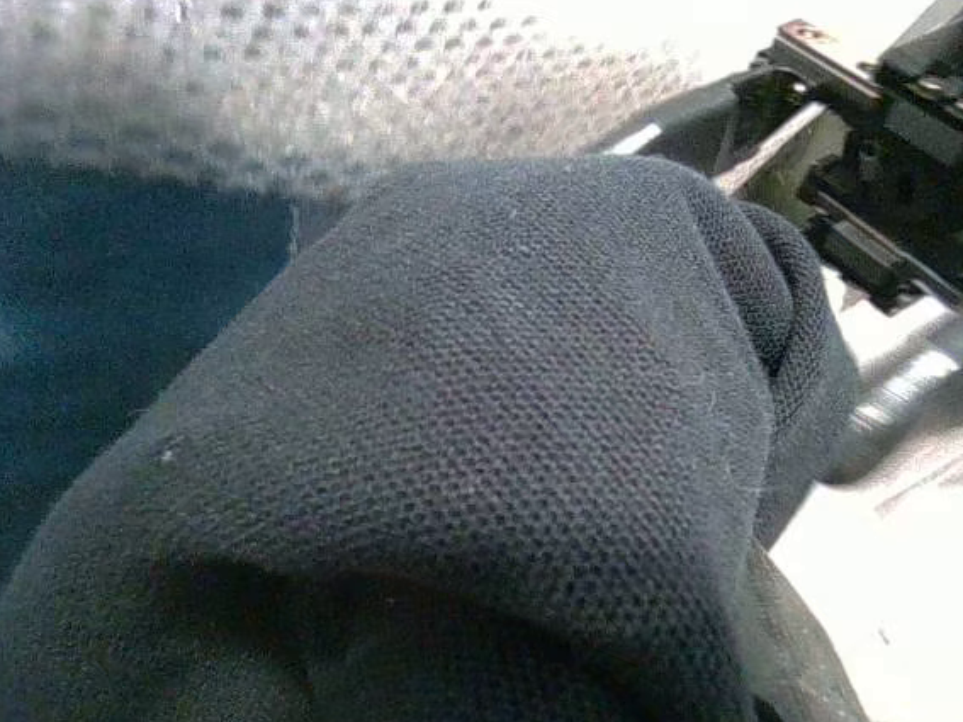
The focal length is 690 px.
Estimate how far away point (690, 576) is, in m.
0.06
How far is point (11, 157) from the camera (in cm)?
13.8
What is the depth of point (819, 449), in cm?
10.0
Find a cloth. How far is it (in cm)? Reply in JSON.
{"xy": [495, 471], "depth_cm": 5.5}
